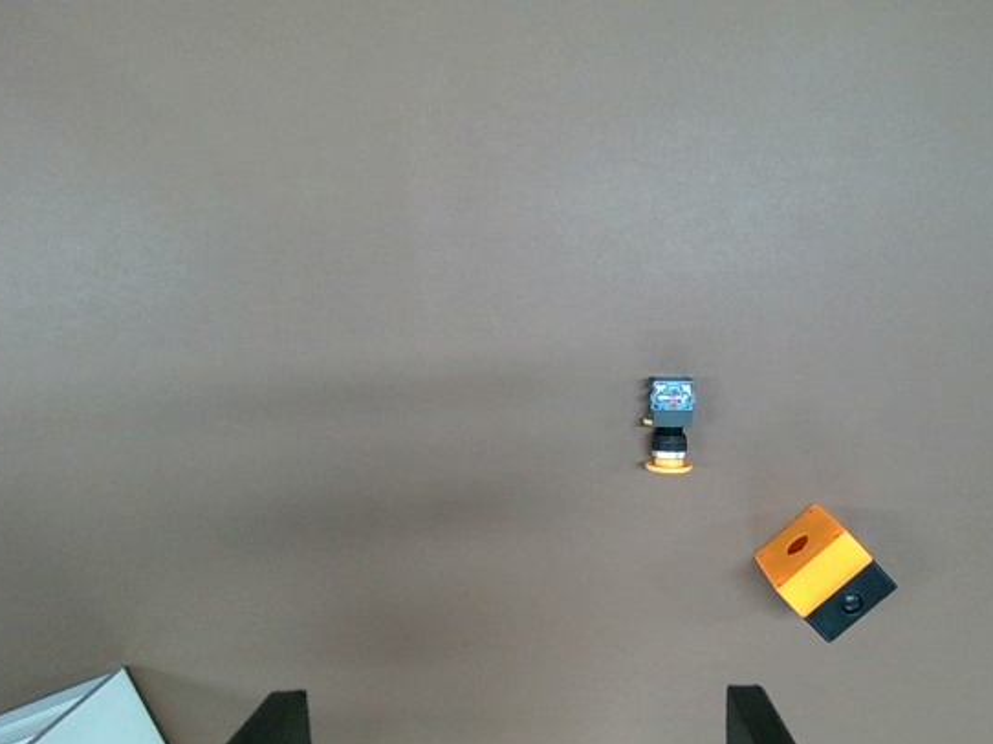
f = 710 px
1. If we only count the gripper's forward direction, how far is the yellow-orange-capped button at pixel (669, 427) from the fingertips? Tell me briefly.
41.9 cm in the pointing direction.
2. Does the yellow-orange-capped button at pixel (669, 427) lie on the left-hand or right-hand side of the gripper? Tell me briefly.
Right, judging by the image.
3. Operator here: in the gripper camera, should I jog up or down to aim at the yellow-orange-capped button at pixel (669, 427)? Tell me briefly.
Up, in the camera frame.
